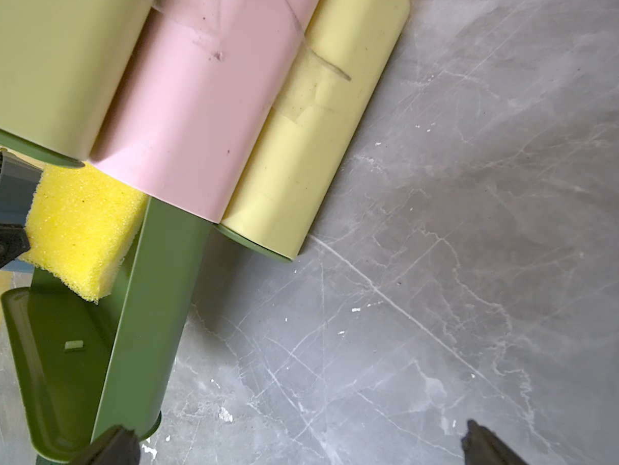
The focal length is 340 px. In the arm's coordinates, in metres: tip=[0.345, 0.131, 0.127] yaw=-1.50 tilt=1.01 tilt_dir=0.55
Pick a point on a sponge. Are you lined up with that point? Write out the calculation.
Sponge: pixel (87, 211)
Where the gripper would land if lowered vertically: (424, 425)
Error right in the picture ~ -0.159 m
Error up in the picture ~ 0.114 m
Picture right, in the arm's axes = (cos(yaw), sin(yaw)) = (cos(-1.50), sin(-1.50)) = (0.071, -0.997)
Picture up, in the arm's axes = (-sin(yaw), cos(yaw)) = (0.997, 0.071)
Move = error right * picture right + error up * picture up = -0.159 * (0.071, -0.997) + 0.114 * (0.997, 0.071) = (0.102, 0.167) m
New position = tip + move = (0.345, 0.131) + (0.102, 0.167) = (0.447, 0.298) m
Distance to move = sqrt(0.102**2 + 0.167**2) = 0.196 m
Lined up (within 0.02 m)? 0.196 >= 0.02, so no
